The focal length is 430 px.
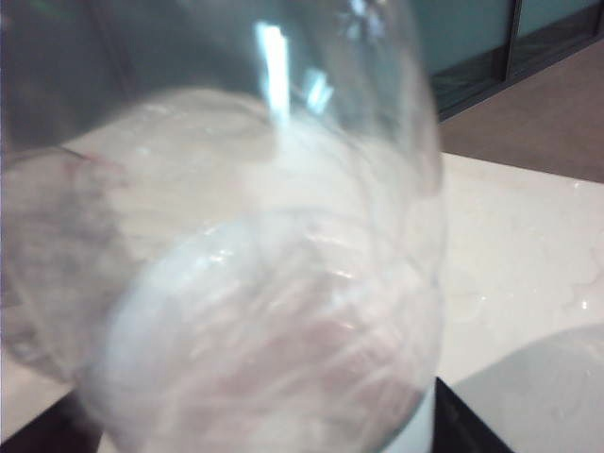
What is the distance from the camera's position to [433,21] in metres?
1.834

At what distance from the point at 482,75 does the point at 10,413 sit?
2391 millimetres

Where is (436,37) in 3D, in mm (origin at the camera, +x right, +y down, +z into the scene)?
(564, -822, 1887)

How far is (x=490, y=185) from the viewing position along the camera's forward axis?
0.323m

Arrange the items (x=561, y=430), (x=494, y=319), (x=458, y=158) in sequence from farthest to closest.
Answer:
1. (x=458, y=158)
2. (x=494, y=319)
3. (x=561, y=430)

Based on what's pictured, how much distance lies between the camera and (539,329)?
220 mm

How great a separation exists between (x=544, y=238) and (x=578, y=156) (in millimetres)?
1705

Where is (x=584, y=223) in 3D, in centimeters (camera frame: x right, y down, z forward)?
(17.7, -0.1, 27.6)

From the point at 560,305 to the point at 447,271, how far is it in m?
0.060

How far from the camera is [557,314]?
0.226 meters

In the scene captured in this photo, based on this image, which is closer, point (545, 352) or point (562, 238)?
point (545, 352)

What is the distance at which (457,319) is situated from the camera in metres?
0.232

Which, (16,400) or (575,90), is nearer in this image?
(16,400)

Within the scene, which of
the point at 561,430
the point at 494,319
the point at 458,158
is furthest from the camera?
the point at 458,158

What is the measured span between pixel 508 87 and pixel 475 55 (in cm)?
31.1

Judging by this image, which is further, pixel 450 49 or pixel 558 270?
pixel 450 49

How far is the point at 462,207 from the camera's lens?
307 millimetres

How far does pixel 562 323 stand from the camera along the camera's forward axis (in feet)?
0.727

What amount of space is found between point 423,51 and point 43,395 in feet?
6.422

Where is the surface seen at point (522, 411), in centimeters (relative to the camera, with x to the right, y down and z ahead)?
(9.4, 8.2, 18.9)

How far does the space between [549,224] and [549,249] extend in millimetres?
25

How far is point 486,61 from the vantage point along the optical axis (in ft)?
7.098

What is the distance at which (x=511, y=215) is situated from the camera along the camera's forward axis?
0.292m
